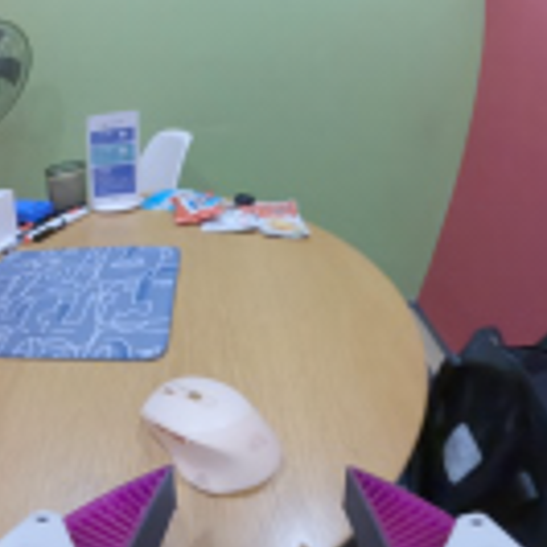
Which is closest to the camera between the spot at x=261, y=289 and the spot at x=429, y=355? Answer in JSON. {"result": "spot at x=261, y=289"}
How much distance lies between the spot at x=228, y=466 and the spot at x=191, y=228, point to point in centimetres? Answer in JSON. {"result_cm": 46.8}
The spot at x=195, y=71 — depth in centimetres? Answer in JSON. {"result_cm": 121.4}
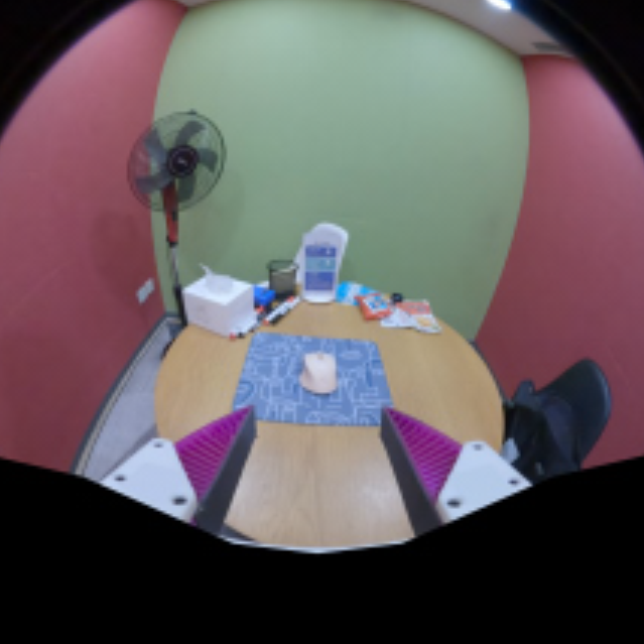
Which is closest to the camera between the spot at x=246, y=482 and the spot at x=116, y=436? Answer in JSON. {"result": "spot at x=246, y=482"}
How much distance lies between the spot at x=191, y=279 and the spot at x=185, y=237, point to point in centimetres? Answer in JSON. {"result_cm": 29.9}
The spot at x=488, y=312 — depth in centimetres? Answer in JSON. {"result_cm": 171.3}
